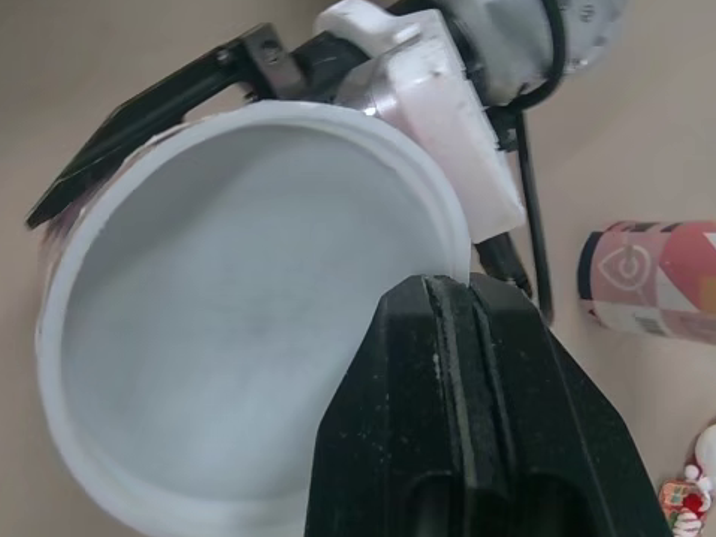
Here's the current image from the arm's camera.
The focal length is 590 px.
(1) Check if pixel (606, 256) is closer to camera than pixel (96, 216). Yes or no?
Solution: No.
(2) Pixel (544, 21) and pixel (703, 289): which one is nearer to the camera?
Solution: Pixel (544, 21).
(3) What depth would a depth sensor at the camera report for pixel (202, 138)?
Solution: About 82 millimetres.
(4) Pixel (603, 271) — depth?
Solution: About 311 millimetres.
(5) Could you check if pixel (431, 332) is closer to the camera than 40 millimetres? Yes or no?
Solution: No.
